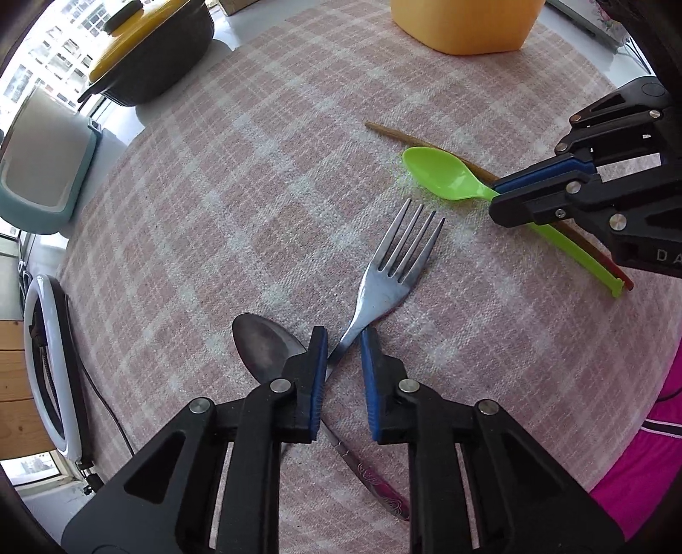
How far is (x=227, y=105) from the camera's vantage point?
16.3 centimetres

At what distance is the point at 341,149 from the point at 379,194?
3.7 centimetres

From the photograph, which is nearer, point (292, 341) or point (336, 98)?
point (292, 341)

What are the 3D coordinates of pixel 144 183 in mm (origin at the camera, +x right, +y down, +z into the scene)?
(-165, -71, 164)

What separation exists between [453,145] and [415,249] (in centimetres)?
7.1

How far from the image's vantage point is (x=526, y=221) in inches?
4.06

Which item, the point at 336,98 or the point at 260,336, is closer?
the point at 260,336

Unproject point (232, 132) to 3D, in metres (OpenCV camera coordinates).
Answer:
(-0.077, -0.097, 0.157)

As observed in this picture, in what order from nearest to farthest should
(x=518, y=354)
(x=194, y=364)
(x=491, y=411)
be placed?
(x=491, y=411) < (x=518, y=354) < (x=194, y=364)

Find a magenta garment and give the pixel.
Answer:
(640, 447)

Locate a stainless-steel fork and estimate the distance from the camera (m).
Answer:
[385,272], 0.129 m

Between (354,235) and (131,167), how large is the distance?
0.219 m

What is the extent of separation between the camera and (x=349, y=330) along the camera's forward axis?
4.98 inches

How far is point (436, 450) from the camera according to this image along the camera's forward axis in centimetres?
5.1

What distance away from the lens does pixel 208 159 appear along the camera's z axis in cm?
15.6

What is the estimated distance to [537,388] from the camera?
0.108 m

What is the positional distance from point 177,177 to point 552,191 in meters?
0.228

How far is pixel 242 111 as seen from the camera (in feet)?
0.521

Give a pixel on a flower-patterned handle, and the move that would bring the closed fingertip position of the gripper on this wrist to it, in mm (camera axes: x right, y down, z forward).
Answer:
[371,477], offset (17, 83, -17)

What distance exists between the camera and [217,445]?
0.060 meters
